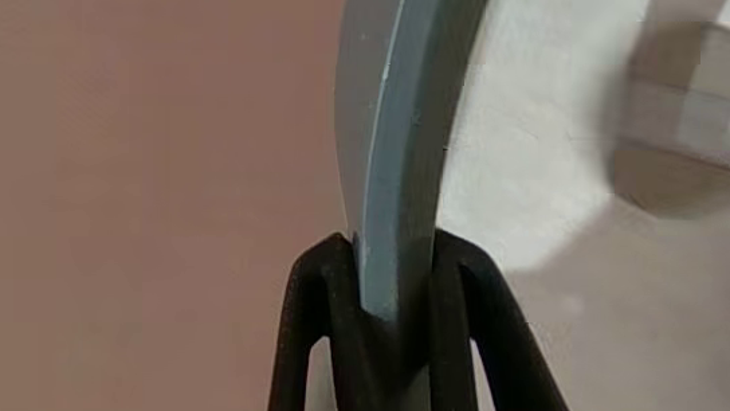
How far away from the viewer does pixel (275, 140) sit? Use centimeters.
29.1 cm.
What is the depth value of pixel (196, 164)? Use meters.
0.268 m.
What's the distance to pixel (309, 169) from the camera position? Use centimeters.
30.9 cm.
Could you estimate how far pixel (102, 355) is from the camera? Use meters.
0.265 m.
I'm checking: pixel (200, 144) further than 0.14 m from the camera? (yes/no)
Yes.
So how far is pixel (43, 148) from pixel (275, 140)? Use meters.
0.084 m.
